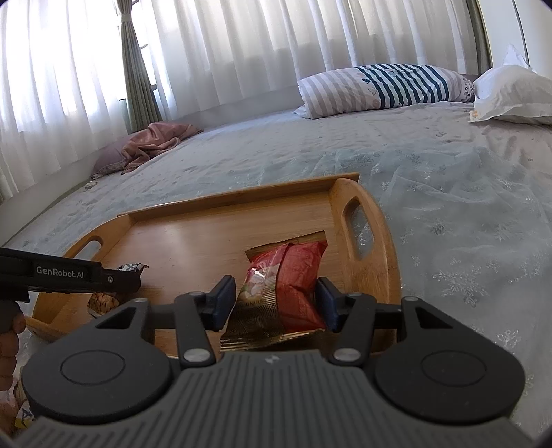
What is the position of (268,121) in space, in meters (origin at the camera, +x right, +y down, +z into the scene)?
(-0.031, -0.482, 1.191)

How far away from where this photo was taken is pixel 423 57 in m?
1.130

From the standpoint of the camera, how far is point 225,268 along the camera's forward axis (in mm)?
224

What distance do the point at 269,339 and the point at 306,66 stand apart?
1.573 meters

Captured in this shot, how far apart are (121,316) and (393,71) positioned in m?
1.384

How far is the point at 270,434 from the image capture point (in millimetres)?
33

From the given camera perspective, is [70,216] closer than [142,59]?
Yes

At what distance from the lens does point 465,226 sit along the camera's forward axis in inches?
7.43

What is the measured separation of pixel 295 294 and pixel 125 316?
8.3 cm

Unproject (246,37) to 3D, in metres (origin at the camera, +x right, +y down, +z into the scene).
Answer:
(-0.177, -1.137, 1.297)

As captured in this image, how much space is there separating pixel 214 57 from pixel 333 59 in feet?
2.463

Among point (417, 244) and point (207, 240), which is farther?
point (207, 240)

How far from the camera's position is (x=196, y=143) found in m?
1.088

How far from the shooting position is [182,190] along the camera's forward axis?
0.466m

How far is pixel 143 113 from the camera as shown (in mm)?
1433

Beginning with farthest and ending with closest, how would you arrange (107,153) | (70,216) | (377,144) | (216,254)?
(107,153) > (70,216) > (377,144) > (216,254)

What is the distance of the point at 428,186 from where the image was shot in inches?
9.83

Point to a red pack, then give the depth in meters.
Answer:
(293, 286), 0.130 meters
